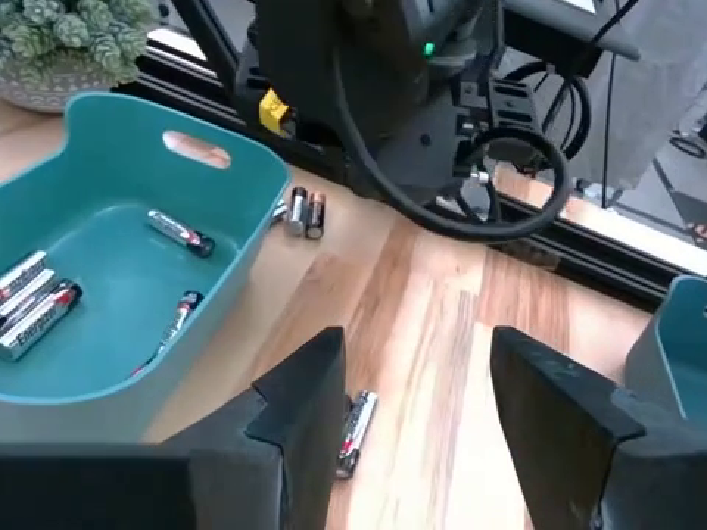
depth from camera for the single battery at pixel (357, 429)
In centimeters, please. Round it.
roughly 25 centimeters
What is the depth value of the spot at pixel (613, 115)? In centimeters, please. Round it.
roughly 185 centimeters
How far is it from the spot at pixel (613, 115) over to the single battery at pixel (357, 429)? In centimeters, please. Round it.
roughly 202 centimeters
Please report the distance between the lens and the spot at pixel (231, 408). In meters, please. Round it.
roughly 0.07 meters
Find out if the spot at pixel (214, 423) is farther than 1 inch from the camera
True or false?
true
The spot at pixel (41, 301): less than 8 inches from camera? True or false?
false
